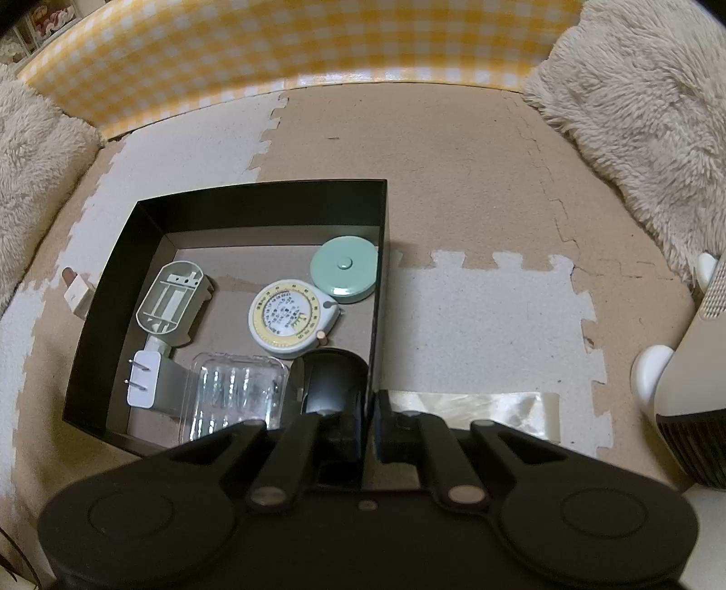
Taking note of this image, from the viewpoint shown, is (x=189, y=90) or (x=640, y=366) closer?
(x=640, y=366)

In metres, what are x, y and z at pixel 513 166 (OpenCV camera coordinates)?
(0.138, -0.144, 0.284)

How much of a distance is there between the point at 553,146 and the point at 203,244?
0.366 metres

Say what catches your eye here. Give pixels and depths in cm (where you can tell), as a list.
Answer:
- pale plastic holder (170, 297): 22.5 cm
- small white adapter (78, 295)
- white plug (143, 380): 16.9 cm
- clear case (236, 390)

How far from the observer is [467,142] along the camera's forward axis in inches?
11.83

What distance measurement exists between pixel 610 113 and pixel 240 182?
37.3 centimetres

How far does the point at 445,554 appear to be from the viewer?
4.1 cm

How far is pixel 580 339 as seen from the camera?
0.688ft

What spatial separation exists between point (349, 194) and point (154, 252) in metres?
0.172

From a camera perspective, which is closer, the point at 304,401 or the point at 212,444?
the point at 212,444

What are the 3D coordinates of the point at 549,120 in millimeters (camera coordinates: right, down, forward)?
(210, -230, 309)

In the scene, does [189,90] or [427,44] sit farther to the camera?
[189,90]

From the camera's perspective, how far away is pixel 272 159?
1.015ft

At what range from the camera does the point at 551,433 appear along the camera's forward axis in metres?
0.178

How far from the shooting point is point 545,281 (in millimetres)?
231

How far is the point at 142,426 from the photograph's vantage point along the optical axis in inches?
7.87

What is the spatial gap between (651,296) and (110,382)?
43.7cm

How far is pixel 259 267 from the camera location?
249 mm
